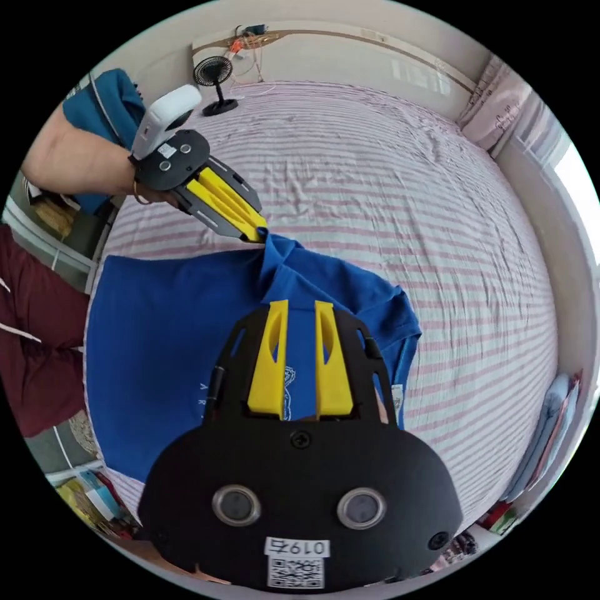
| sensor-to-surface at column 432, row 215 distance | 11.2 inches |
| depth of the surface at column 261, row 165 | 12.1 inches |
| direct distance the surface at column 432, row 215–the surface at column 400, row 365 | 12.5 inches |
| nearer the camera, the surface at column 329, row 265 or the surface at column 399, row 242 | the surface at column 329, row 265 |
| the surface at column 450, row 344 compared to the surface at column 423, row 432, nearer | the surface at column 423, row 432 |
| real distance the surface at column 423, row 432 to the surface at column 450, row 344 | 5.9 inches |
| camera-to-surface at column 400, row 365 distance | 8.3 inches |
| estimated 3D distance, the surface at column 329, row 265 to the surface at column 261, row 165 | 11.5 inches |
